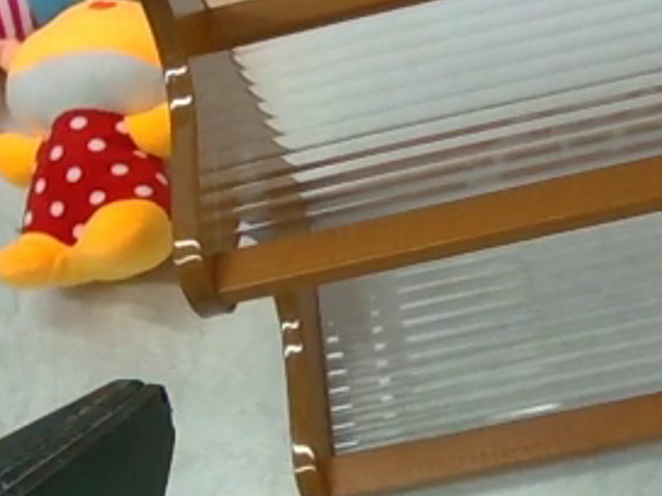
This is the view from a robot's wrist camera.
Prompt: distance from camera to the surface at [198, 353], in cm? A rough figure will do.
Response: Estimated at 53 centimetres.

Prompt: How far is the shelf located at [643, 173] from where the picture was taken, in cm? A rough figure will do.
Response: Maybe 33 centimetres.

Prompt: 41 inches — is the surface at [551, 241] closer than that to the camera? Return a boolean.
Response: true

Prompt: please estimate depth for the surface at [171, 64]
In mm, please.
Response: I'd say 385 millimetres.

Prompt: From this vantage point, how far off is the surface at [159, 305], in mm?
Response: Depth: 554 millimetres.

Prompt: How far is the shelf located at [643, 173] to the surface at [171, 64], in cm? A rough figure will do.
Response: Roughly 19 centimetres in a straight line.

